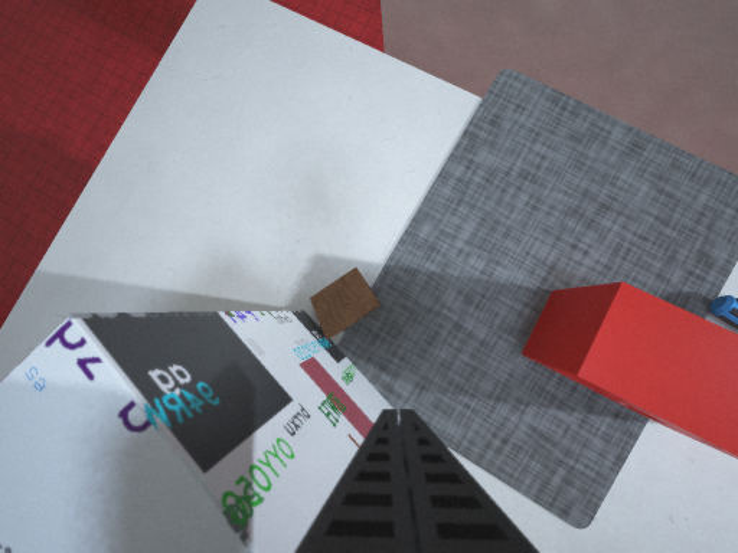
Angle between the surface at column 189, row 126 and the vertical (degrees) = 90
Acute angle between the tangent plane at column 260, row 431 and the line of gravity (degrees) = 0
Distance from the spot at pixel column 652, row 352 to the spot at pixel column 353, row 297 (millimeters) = 213
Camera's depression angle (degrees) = 82
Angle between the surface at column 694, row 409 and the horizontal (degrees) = 0
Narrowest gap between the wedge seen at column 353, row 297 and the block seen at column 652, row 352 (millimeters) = 132
